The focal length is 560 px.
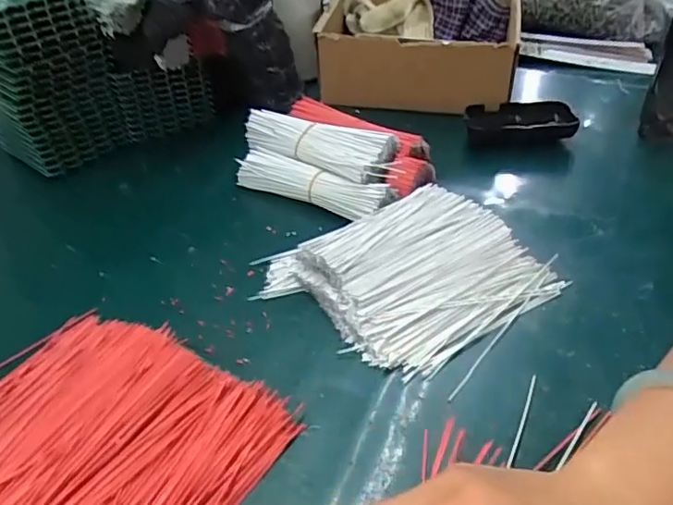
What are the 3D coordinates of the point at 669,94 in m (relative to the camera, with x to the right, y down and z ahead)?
(0.318, -0.150, 0.537)

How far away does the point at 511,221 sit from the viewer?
0.466 metres

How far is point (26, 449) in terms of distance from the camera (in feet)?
0.963

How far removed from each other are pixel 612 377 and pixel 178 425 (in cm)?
26.3

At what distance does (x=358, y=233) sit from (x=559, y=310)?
0.155 m

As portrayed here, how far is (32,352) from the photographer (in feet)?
1.249

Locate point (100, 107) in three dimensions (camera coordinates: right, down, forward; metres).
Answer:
(-0.241, -0.147, 0.574)

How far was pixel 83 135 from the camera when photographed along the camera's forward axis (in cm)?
56.7

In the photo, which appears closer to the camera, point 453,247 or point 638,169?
point 453,247

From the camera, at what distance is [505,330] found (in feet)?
1.257

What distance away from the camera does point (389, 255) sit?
16.26 inches

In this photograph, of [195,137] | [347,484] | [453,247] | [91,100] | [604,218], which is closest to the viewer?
[347,484]

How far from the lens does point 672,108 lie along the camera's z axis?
546 millimetres

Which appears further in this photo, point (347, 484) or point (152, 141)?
point (152, 141)

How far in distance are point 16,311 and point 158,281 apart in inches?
4.53

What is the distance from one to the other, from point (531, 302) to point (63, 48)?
47.2cm

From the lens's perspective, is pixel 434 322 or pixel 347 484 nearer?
pixel 347 484

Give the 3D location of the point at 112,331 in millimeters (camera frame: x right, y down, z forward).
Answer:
(-147, 52, 370)

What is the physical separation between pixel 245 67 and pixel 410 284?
1.178 ft

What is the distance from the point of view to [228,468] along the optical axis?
1.001 feet

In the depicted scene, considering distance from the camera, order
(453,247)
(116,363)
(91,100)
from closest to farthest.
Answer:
(116,363), (453,247), (91,100)

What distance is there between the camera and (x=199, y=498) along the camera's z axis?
29.3 cm

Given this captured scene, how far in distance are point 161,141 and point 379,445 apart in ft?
1.447
